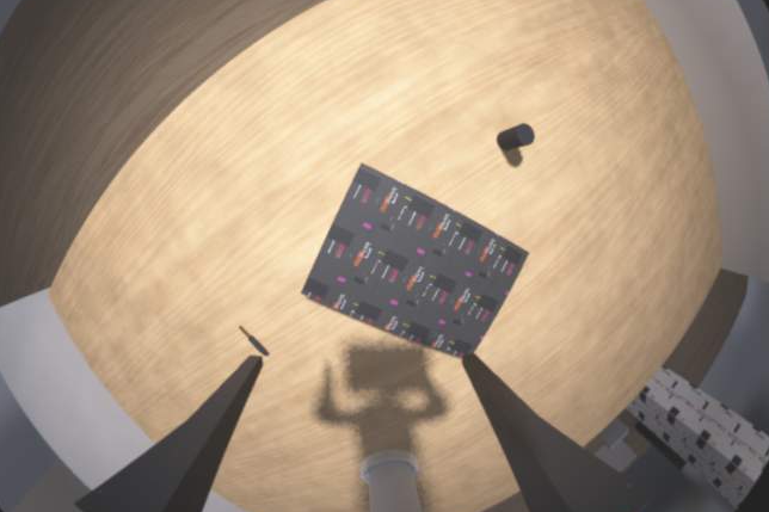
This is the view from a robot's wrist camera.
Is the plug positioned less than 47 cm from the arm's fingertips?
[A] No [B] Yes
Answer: B
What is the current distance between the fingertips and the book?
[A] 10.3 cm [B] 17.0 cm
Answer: B
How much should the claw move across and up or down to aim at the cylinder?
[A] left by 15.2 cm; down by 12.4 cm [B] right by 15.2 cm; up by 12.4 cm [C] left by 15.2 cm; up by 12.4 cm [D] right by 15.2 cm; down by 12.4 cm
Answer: B
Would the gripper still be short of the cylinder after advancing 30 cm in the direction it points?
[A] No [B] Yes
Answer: A
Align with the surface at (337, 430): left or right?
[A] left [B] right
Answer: A
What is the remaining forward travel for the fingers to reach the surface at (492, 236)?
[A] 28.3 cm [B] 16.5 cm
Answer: B
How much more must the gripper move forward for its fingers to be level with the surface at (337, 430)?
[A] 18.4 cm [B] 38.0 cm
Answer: A
